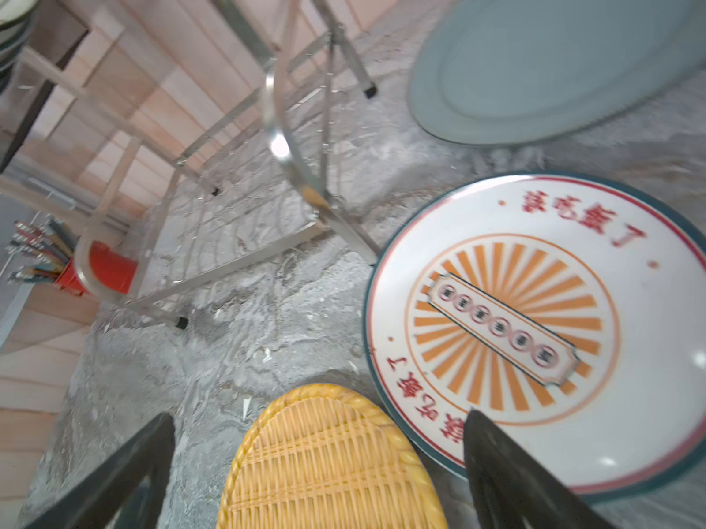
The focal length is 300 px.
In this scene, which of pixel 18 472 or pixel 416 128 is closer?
pixel 416 128

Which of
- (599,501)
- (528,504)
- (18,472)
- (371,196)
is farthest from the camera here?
(18,472)

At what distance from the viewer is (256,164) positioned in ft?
1.564

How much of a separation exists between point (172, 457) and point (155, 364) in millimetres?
412

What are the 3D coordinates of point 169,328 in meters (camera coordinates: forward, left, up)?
(0.419, 0.279, -0.091)

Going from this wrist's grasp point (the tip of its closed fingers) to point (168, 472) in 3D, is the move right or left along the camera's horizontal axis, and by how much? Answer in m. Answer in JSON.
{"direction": "left", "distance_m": 0.035}

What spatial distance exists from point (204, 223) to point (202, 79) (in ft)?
0.838

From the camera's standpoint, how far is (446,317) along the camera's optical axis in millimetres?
218

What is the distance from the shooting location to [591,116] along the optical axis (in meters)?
0.206

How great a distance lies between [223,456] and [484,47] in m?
0.441

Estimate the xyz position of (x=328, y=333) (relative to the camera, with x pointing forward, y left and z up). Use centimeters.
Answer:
(26.8, 2.4, -5.9)

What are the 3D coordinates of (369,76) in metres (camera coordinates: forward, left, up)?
(0.364, -0.018, 0.216)

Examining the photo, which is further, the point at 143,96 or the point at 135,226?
the point at 135,226

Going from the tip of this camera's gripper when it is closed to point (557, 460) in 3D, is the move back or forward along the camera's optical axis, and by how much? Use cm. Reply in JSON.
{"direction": "forward", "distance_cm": 6.4}

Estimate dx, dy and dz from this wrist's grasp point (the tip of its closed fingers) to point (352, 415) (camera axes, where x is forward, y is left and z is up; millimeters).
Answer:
(115, -11, -50)

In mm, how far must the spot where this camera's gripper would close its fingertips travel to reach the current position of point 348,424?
128

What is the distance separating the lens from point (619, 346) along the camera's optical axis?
16.7cm

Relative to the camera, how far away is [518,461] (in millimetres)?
78

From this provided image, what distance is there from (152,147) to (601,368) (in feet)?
1.791

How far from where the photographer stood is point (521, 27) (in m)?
0.284

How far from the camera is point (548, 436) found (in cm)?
16.5

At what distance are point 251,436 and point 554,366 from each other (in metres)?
0.218

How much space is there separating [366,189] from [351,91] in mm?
177

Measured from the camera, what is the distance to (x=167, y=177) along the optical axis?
0.682 metres

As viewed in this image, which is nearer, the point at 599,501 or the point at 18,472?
the point at 599,501

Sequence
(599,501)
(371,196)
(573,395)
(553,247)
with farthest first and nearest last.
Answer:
(371,196) > (553,247) > (573,395) > (599,501)

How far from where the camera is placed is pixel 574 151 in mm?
224
